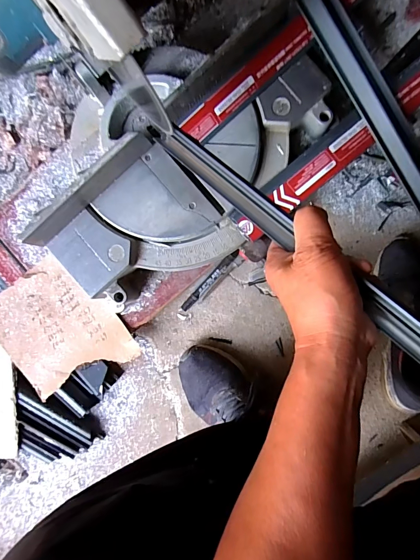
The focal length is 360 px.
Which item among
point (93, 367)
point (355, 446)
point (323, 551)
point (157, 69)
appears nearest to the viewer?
point (323, 551)

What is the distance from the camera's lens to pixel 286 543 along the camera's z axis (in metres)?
0.231

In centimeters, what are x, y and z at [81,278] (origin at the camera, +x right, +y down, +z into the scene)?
(-19.6, -0.2, 54.8)

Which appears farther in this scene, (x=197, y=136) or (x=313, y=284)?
(x=197, y=136)

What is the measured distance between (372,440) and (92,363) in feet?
1.695

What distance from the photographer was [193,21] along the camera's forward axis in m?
0.603

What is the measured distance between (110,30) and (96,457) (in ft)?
2.204

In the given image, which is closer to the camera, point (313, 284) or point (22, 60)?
point (313, 284)

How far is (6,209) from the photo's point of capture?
2.058 feet

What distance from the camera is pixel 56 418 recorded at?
639 mm

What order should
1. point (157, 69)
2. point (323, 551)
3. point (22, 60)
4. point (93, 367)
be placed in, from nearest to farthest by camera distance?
point (323, 551)
point (22, 60)
point (157, 69)
point (93, 367)

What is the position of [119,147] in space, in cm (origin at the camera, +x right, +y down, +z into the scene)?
(-12.0, -17.5, 47.5)

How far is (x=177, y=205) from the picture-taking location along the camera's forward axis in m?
0.535

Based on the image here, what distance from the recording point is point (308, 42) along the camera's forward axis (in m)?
0.502

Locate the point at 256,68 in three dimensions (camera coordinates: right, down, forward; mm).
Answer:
(64, -293, 498)

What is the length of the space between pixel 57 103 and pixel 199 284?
376 millimetres

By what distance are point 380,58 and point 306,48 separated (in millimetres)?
161

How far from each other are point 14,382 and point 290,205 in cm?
55.2

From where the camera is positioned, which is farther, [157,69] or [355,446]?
[157,69]

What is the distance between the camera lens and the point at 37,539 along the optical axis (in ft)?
0.851

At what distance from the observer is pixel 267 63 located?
19.67 inches

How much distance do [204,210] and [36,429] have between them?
0.495 metres

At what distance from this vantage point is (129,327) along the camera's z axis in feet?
2.028
